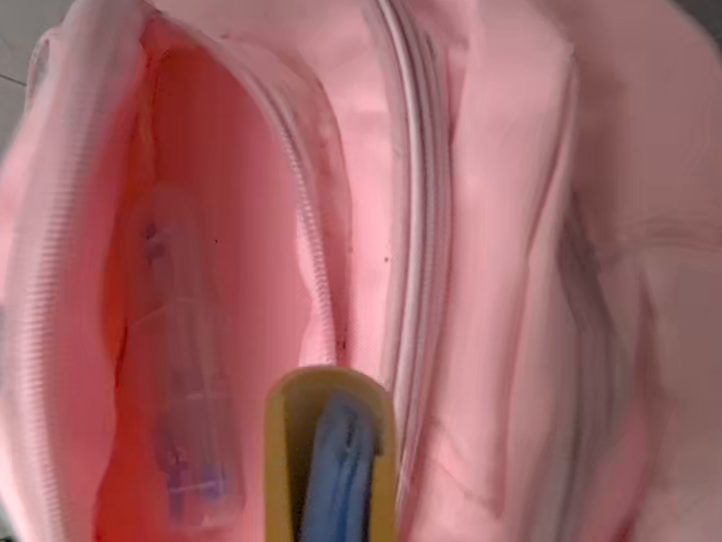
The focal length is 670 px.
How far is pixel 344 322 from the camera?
0.174 metres

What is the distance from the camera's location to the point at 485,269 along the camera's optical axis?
0.501 feet

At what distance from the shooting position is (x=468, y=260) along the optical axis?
155 mm

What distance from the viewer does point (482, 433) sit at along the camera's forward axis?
14.3 cm

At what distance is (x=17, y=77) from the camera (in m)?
0.651

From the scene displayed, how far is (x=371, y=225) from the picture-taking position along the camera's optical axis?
0.169 metres

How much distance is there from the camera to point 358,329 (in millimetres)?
170

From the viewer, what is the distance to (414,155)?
162mm

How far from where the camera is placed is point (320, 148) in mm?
180

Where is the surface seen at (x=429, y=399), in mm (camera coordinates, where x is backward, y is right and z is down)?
(-153, 15, 29)
